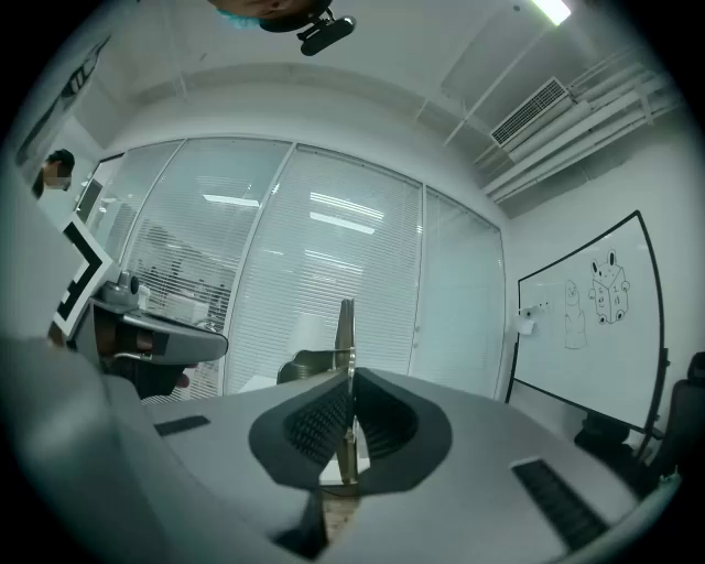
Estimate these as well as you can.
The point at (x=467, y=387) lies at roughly 1.016 meters from the camera.
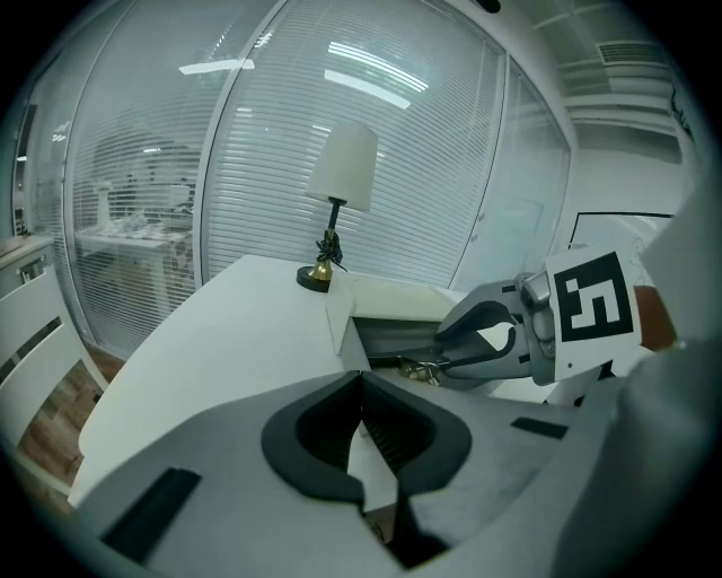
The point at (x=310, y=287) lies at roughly 0.400 meters from the camera.
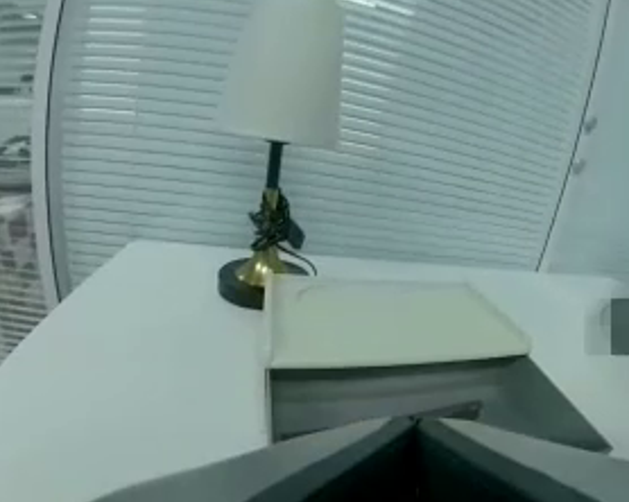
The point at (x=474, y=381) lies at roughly 0.278 meters from the camera.
